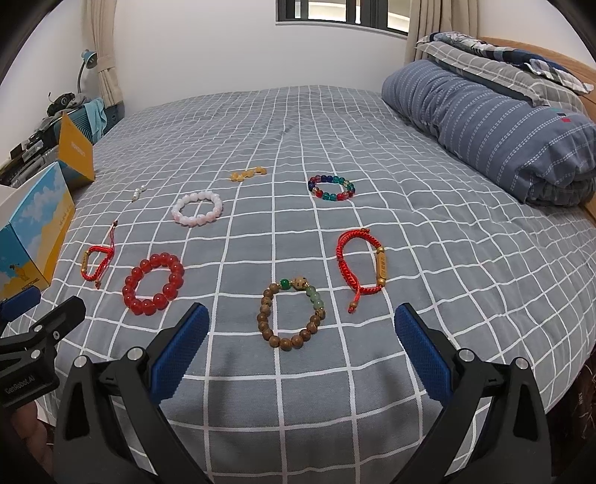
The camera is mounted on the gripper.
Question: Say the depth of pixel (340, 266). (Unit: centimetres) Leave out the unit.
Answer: 21.2

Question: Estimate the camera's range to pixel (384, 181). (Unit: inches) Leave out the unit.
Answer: 13.3

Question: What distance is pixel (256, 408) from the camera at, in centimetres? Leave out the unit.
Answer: 11.6

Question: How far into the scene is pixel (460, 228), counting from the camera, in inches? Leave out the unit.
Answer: 10.2

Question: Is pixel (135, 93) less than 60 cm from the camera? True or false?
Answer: false

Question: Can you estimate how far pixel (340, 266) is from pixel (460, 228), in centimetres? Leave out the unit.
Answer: 18.8

